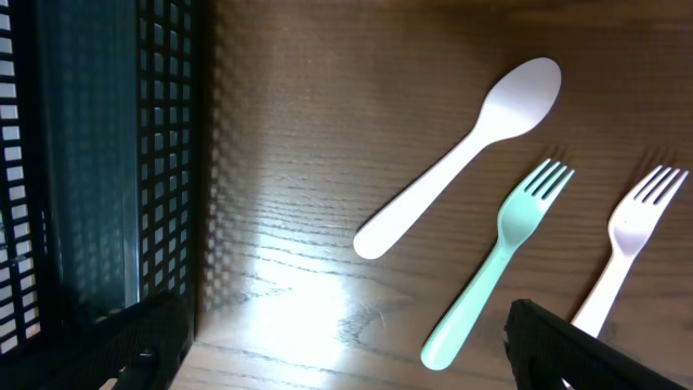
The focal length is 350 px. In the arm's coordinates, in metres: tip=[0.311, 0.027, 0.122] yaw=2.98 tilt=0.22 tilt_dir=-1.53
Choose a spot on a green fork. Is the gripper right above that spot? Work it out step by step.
Green fork: pixel (531, 199)
Going straight down, the gripper lands at: (354, 204)
Gap right in the picture ≈ 0.109 m
Gap up in the picture ≈ 0.006 m
Picture right, in the arm's axes = (cos(yaw), sin(yaw)) = (cos(2.98), sin(2.98)) = (-0.987, 0.161)
Picture up, in the arm's axes = (-sin(yaw), cos(yaw)) = (-0.161, -0.987)
Move = gap right * picture right + gap up * picture up = 0.109 * (-0.987, 0.161) + 0.006 * (-0.161, -0.987) = (-0.109, 0.012) m
Goal = tip + move = (0.311, 0.027) + (-0.109, 0.012) = (0.202, 0.039) m
Distance to move = sqrt((-0.109)^2 + 0.012^2) = 0.110 m
Lined up (within 0.02 m)? 0.110 >= 0.02, so no
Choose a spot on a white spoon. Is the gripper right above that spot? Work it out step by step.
White spoon: pixel (521, 98)
Going straight down, the gripper lands at: (354, 204)
Gap right in the picture ≈ 0.097 m
Gap up in the picture ≈ 0.065 m
Picture right, in the arm's axes = (cos(yaw), sin(yaw)) = (cos(2.98), sin(2.98)) = (-0.987, 0.161)
Picture up, in the arm's axes = (-sin(yaw), cos(yaw)) = (-0.161, -0.987)
Move = gap right * picture right + gap up * picture up = 0.097 * (-0.987, 0.161) + 0.065 * (-0.161, -0.987) = (-0.106, -0.049) m
Goal = tip + move = (0.311, 0.027) + (-0.106, -0.049) = (0.205, -0.022) m
Distance to move = sqrt((-0.106)^2 + (-0.049)^2) = 0.117 m
Lined up (within 0.02 m)? 0.117 >= 0.02, so no
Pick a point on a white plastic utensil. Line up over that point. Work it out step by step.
White plastic utensil: pixel (639, 211)
Going straight down, the gripper lands at: (354, 204)
Gap right in the picture ≈ 0.174 m
Gap up in the picture ≈ -0.001 m
Picture right, in the arm's axes = (cos(yaw), sin(yaw)) = (cos(2.98), sin(2.98)) = (-0.987, 0.161)
Picture up, in the arm's axes = (-sin(yaw), cos(yaw)) = (-0.161, -0.987)
Move = gap right * picture right + gap up * picture up = 0.174 * (-0.987, 0.161) + (-0.001) * (-0.161, -0.987) = (-0.172, 0.029) m
Goal = tip + move = (0.311, 0.027) + (-0.172, 0.029) = (0.139, 0.056) m
Distance to move = sqrt((-0.172)^2 + 0.029^2) = 0.174 m
Lined up already (within 0.02 m)? 0.174 >= 0.02, so no
